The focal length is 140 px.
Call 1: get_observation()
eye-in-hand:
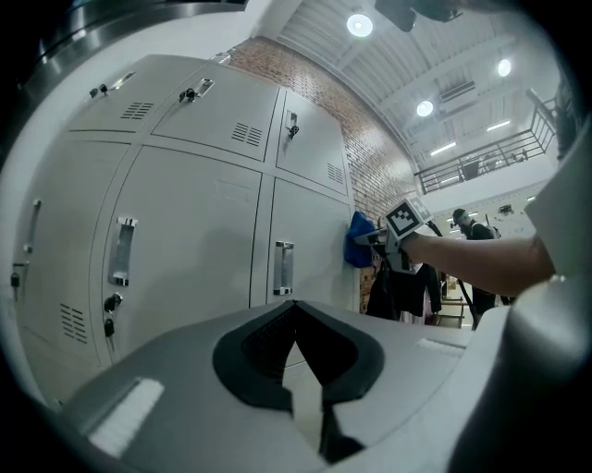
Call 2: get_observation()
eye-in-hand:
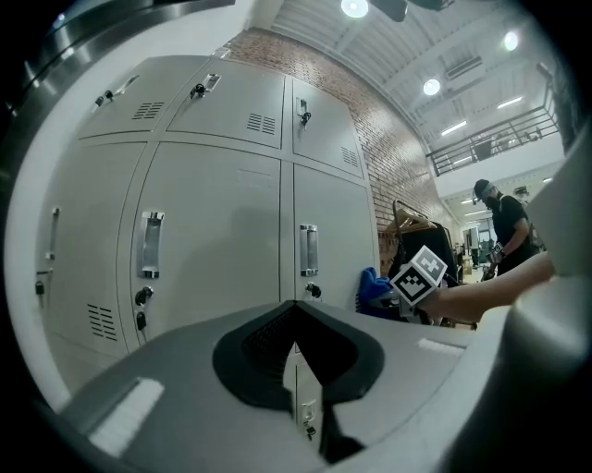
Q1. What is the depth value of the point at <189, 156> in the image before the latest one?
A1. 8.3 inches

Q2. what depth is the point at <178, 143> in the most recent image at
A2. 7.7 inches

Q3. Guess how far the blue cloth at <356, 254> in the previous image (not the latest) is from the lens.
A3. 14.4 inches

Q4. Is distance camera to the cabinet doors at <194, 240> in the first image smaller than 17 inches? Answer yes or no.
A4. Yes

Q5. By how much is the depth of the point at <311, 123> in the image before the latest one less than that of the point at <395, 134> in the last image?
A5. 67.7 inches

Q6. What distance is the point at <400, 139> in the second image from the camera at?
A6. 89.0 inches

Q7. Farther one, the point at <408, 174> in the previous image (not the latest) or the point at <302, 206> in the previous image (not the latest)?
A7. The point at <408, 174> in the previous image (not the latest)

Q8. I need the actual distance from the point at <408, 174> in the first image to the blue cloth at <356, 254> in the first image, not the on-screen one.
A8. 178.4 inches

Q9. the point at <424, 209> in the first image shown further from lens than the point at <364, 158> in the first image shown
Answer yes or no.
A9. No

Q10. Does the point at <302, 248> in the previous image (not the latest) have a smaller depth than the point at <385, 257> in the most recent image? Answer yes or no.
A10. Yes

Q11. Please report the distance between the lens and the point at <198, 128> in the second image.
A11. 8.5 inches

